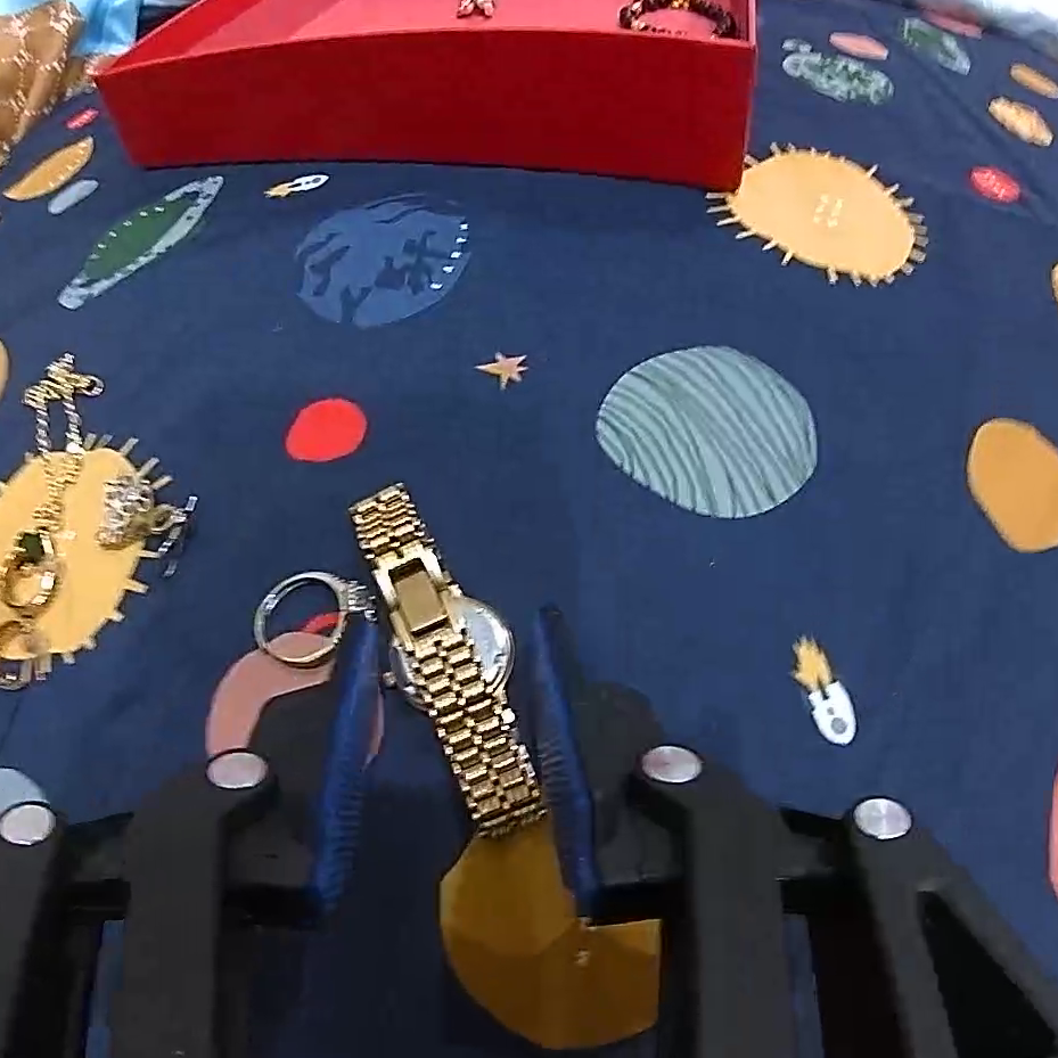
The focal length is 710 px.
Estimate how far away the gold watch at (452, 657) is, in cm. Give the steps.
True size ≈ 2.2 cm
Endpoints: (400, 684), (507, 630)
Apparent size = √((507 - 400)² + (684 - 630)²) = 120 px
Distance from the camera = focal length · true size / apparent size = 710 · 2.2 / 120 = 13.0 cm
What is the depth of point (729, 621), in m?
0.122
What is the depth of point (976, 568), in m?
0.117
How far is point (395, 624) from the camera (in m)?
0.126
